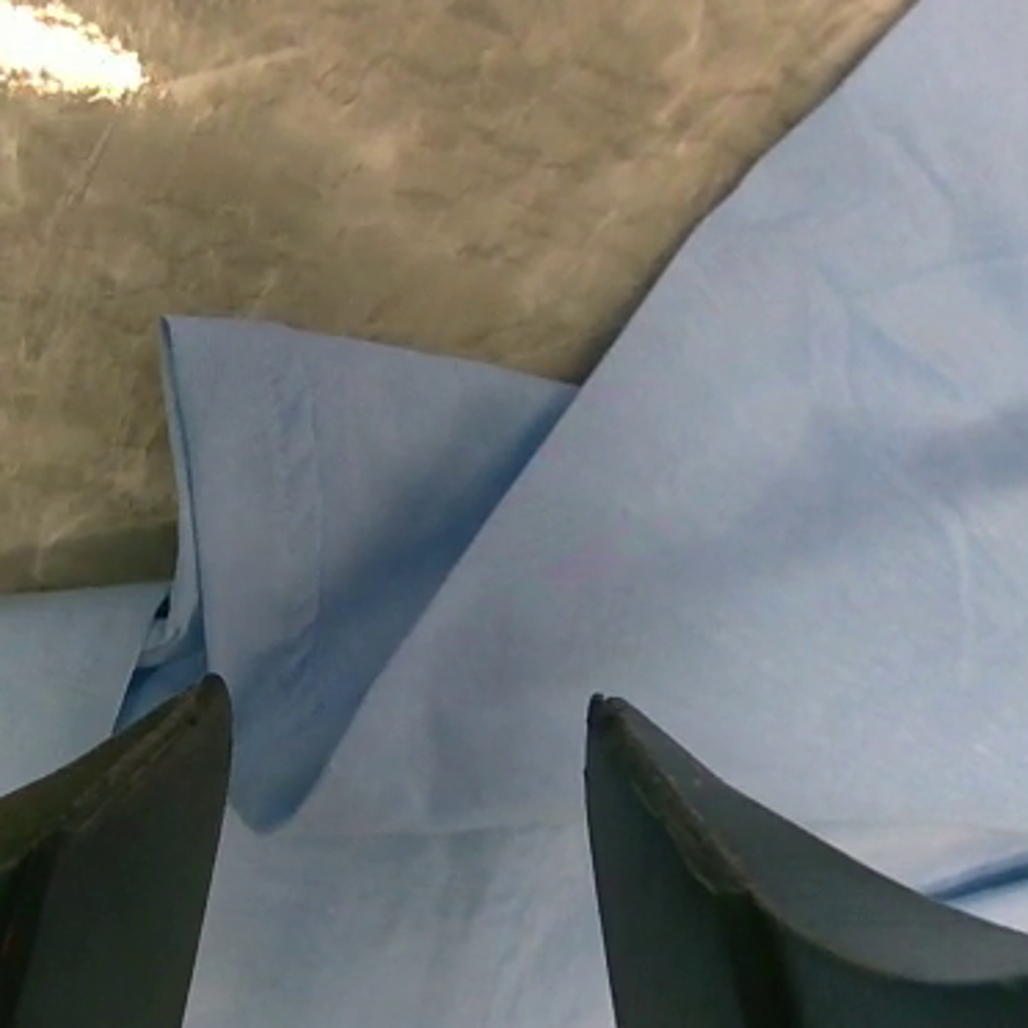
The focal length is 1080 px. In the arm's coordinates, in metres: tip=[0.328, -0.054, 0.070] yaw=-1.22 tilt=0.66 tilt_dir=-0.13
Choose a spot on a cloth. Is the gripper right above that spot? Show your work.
Cloth: at (932, 502)
Where the gripper would land: (332, 616)
Offset right in the picture ≈ 0.125 m
Offset up in the picture ≈ 0.013 m
Picture right, in the arm's axes = (cos(yaw), sin(yaw)) = (cos(-1.22), sin(-1.22)) = (0.344, -0.939)
Picture up, in the arm's axes = (-sin(yaw), cos(yaw)) = (0.939, 0.344)
Move = offset right × picture right + offset up × picture up = 0.125 × (0.344, -0.939) + 0.013 × (0.939, 0.344) = (0.055, -0.113) m
Goal = tip + move = (0.328, -0.054) + (0.055, -0.113) = (0.383, -0.167) m
Length of the move = √(0.055² + (-0.113)²) = 0.126 m
Lined up (within 0.02 m)? 0.126 ≥ 0.02, so no
